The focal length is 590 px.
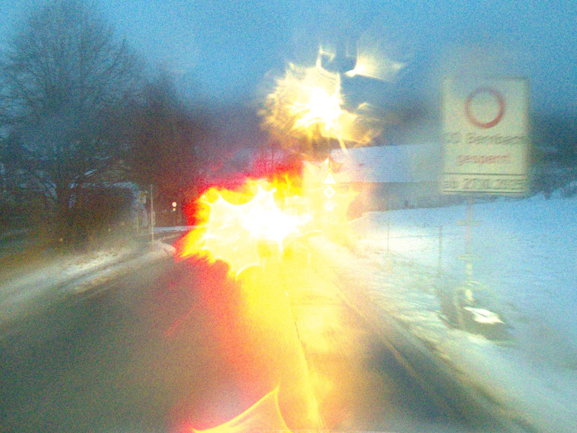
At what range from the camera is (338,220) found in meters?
26.9

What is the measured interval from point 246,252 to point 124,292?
375 inches

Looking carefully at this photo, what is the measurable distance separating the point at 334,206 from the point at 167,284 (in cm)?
1467

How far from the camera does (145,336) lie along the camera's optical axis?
7526 millimetres

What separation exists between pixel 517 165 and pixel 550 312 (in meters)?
3.71

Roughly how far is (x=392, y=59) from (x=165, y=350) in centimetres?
481

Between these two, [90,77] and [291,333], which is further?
[90,77]

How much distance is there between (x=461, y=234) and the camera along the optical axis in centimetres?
2555

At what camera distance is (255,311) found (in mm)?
9107

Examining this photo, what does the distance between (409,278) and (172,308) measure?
6.78m

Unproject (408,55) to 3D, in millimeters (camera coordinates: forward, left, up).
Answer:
(8342, -1701, 2166)

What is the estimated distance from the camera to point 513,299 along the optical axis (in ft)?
37.4

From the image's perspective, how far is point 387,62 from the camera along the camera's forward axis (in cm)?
824

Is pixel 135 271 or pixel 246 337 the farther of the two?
pixel 135 271

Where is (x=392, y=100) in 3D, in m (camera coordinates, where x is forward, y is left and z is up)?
(8.46, -1.50, 1.59)

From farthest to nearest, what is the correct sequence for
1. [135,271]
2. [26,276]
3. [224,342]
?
[135,271], [26,276], [224,342]

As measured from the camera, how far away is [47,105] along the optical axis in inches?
1092

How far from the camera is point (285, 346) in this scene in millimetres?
7083

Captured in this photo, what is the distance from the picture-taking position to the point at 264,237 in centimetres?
2177

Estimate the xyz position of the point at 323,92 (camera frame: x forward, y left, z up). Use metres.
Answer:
(26.43, -1.56, 5.31)

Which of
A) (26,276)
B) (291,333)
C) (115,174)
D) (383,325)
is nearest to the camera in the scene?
(291,333)

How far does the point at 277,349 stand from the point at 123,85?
24496 mm

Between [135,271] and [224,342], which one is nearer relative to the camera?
[224,342]
